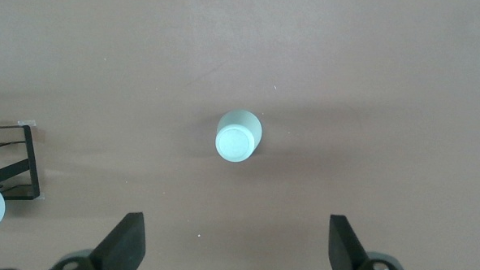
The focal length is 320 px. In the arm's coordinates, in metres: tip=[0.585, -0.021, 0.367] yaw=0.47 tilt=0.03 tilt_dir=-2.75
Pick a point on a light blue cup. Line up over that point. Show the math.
Light blue cup: pixel (240, 130)
Going straight down, the gripper lands at: (258, 119)
Gap right in the picture ≈ -0.024 m
Gap up in the picture ≈ -0.003 m
Picture right, in the arm's axes = (cos(yaw), sin(yaw)) = (cos(0.47), sin(0.47)) = (0.892, 0.453)
Picture up, in the arm's axes = (-sin(yaw), cos(yaw)) = (-0.453, 0.892)
Move = gap right × picture right + gap up × picture up = -0.024 × (0.892, 0.453) + (-0.003) × (-0.453, 0.892) = (-0.020, -0.014) m
New position = tip + move = (0.585, -0.021) + (-0.020, -0.014) = (0.565, -0.035) m
Length of the move = √((-0.020)² + (-0.014)²) = 0.024 m
Lined up before the move (within 0.02 m)? 0.024 ≥ 0.02, so no
